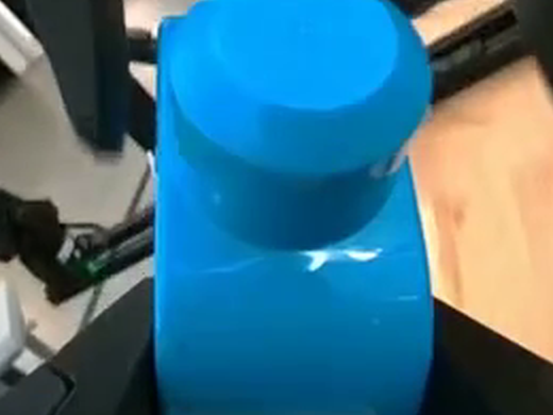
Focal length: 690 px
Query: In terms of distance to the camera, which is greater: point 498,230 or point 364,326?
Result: point 498,230
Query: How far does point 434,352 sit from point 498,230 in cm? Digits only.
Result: 40.6
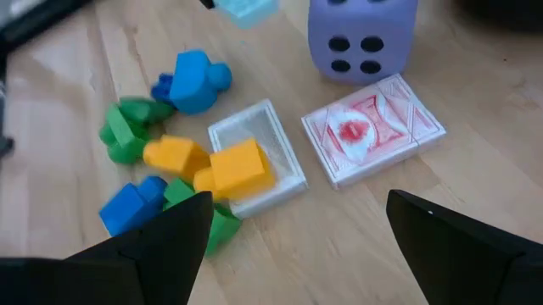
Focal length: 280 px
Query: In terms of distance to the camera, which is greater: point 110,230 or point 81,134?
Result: point 81,134
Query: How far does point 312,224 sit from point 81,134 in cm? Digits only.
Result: 31.2
